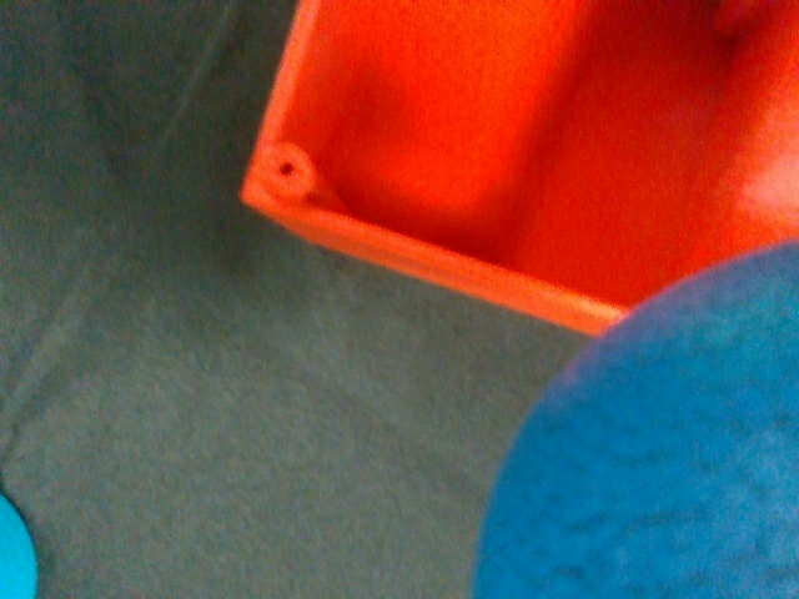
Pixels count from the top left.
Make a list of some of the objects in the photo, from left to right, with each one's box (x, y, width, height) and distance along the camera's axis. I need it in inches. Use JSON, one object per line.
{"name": "light blue round object", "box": [0, 495, 37, 104], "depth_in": 8.6}
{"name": "red plastic box", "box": [242, 0, 557, 333], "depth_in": 8.5}

